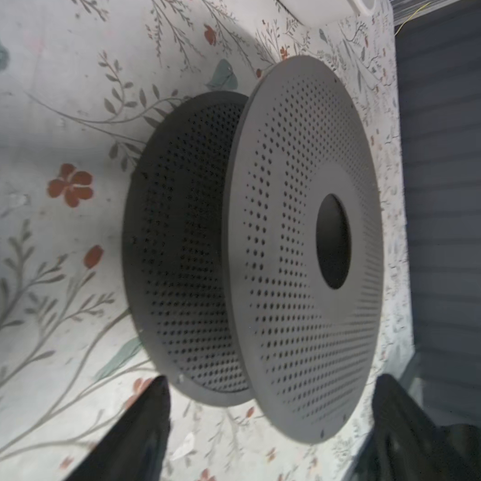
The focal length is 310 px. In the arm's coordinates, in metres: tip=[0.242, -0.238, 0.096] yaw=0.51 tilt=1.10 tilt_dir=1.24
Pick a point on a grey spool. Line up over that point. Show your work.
Grey spool: pixel (303, 242)
Where the gripper would land: (119, 356)
Offset right in the picture ≈ 0.051 m
Offset up in the picture ≈ 0.048 m
Picture right, in the arm's axes = (cos(yaw), sin(yaw)) = (cos(0.51), sin(0.51)) = (0.873, 0.488)
Picture up, in the arm's axes = (-sin(yaw), cos(yaw)) = (-0.488, 0.873)
Move = offset right · picture right + offset up · picture up = 0.051 · (0.873, 0.488) + 0.048 · (-0.488, 0.873) = (0.021, 0.067) m
Target = tip + move = (0.242, -0.238) + (0.021, 0.067) = (0.263, -0.171) m
Length of the move = √(0.021² + 0.067²) = 0.070 m
Lined up already (within 0.02 m)? 0.070 ≥ 0.02, so no
